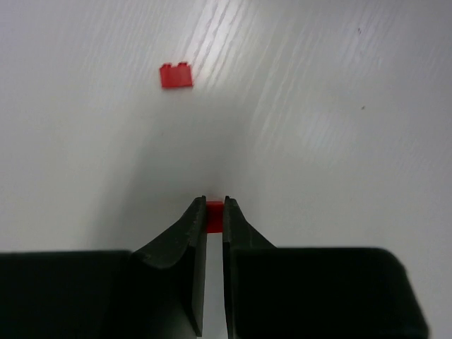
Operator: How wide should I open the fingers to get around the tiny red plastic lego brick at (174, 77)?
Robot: 10 mm
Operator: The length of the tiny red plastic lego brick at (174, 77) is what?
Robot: 15 mm
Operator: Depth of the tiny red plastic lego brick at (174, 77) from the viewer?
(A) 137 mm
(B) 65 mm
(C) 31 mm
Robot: (A) 137 mm
